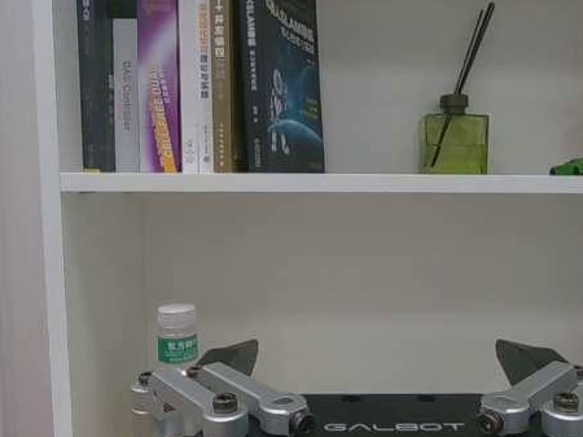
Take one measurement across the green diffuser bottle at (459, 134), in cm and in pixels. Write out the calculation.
Physical size ≈ 9.3 cm
Edges: (421, 134), (487, 134)
Size in pixels = 487 − 421 = 66 px
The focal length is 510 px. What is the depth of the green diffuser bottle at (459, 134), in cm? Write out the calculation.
Distance from the camera = focal length × physical size ÷ size in pixels = 510 × 9.3 ÷ 66 = 71.9 cm
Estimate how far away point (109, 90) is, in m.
0.55
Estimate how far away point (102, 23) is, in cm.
53.7
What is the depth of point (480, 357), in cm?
79.1
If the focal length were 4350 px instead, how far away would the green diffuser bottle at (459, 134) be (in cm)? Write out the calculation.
Distance from the camera = focal length × physical size ÷ size in pixels = 4350 × 9.3 ÷ 66 = 613.0 cm
